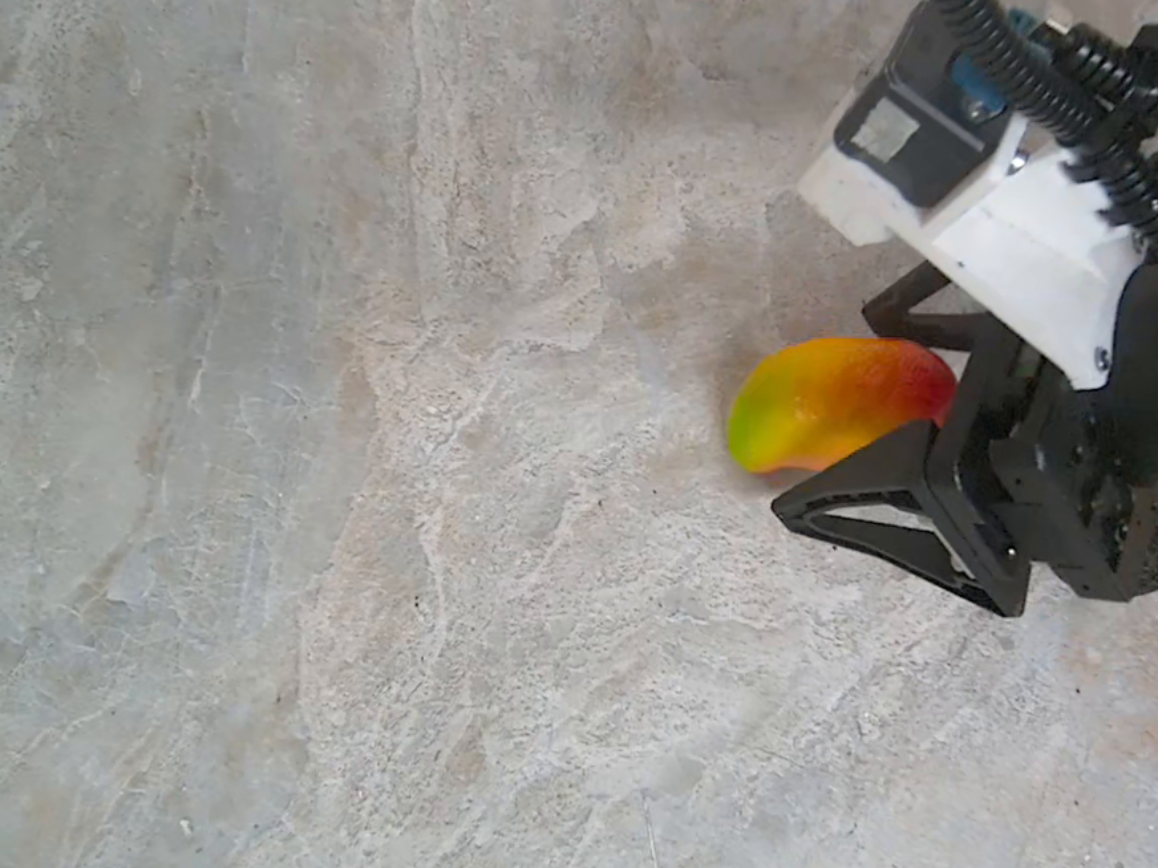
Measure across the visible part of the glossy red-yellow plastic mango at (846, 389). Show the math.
True size ≈ 7.5 cm
Edges: (729, 440), (934, 353)
Size in the image = sqrt((934 - 729)^2 + (440 - 353)^2) = 223 px
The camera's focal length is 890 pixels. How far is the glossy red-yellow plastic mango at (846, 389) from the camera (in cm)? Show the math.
Distance from the camera = focal length * true size / size in the image = 890 * 7.5 / 223 = 29.9 cm
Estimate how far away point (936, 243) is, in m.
0.201
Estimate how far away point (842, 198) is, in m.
0.211
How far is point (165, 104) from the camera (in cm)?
33.6
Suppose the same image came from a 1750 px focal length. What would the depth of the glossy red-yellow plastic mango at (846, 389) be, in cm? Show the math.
Distance from the camera = focal length * true size / size in the image = 1750 * 7.5 / 223 = 58.9 cm
